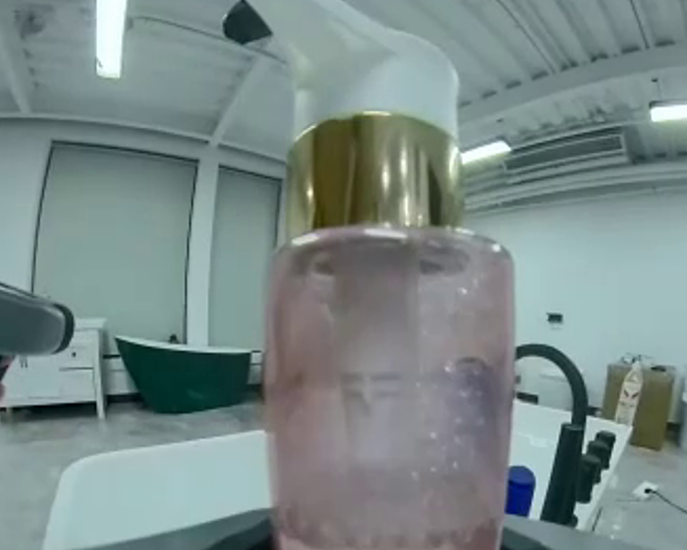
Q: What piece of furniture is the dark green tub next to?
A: A white cabinet with drawers
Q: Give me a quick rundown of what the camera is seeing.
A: A pump bottle with pinkish contents, a gold collar and a white top fills the middle of the view, very close to the camera. Behind it is a white tub with a black faucet, and further back a dark green tub stands near a white cabinet with drawers. The room has pale walls, covered windows and bright strip lights on the ceiling.
Q: I'm trying to tell which is farther from the camera, the white bathtub at (167, 462) or the bottle at (381, 506).
A: The white bathtub.
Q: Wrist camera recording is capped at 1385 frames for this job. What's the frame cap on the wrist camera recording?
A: 1385 frames
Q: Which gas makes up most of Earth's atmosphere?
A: Nitrogen
Q: If you measured straight from the white bathtub at (167, 462) to the bottle at (381, 506) with a ruler, what would you get?
A: 0.75 meters.
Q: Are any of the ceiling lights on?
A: Yes, the ceiling lights are on.
